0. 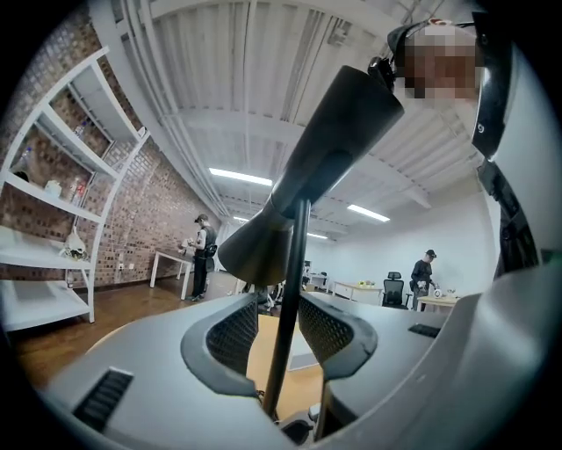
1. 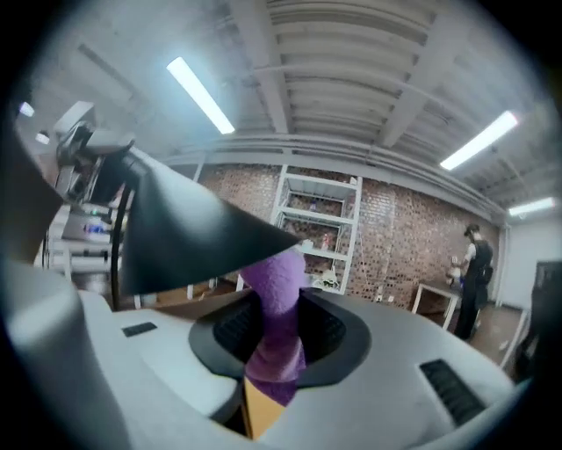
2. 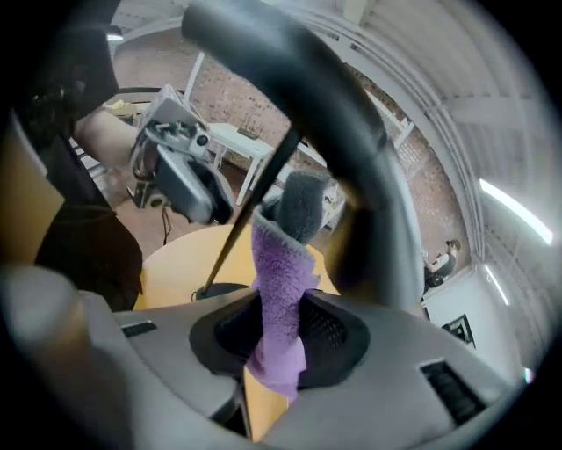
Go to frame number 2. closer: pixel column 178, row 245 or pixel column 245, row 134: Pixel column 178, row 245.
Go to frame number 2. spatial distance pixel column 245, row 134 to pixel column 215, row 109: 1.07m.
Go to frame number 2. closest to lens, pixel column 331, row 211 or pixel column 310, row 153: Pixel column 310, row 153.
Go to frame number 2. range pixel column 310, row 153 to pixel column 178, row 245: 1.41m.
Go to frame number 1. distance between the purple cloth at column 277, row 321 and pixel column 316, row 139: 2.14m.
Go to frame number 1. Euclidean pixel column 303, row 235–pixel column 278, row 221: 0.47m.
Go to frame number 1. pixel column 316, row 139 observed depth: 1.73m.
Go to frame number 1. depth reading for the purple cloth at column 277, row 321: 0.08m.
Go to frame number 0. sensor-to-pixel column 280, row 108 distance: 1.49m.
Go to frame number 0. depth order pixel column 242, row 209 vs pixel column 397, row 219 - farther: Pixel column 242, row 209.
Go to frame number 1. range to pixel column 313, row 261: 2.02m.
